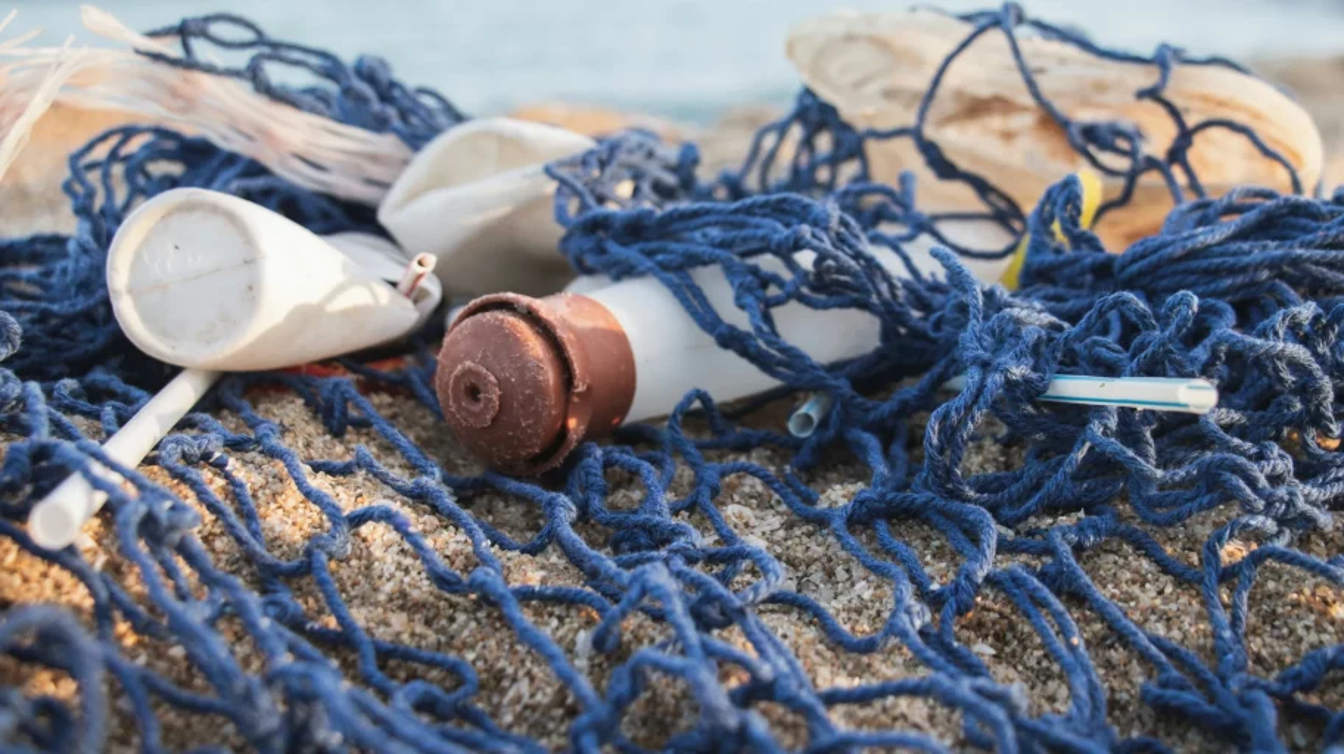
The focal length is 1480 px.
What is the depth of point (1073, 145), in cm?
50.1
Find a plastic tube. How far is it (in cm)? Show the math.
Location: (123, 451)
Edge pixels: (34, 541), (207, 370)
Size in the image = √((207 - 34)² + (541 - 370)²) = 243 px
Physical size ≈ 5.8 cm
Distance from the camera = focal length × physical size / size in the image = 1480 × 5.8 / 243 = 35.3 cm
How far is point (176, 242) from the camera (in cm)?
39.0
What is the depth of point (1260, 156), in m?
0.523
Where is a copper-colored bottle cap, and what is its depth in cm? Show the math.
Location: (534, 379)
Edge pixels: (441, 404), (631, 352)
Size in the image = √((631 - 441)² + (404 - 352)²) = 197 px
Physical size ≈ 5.1 cm
Distance from the camera = focal length × physical size / size in the image = 1480 × 5.1 / 197 = 38.3 cm
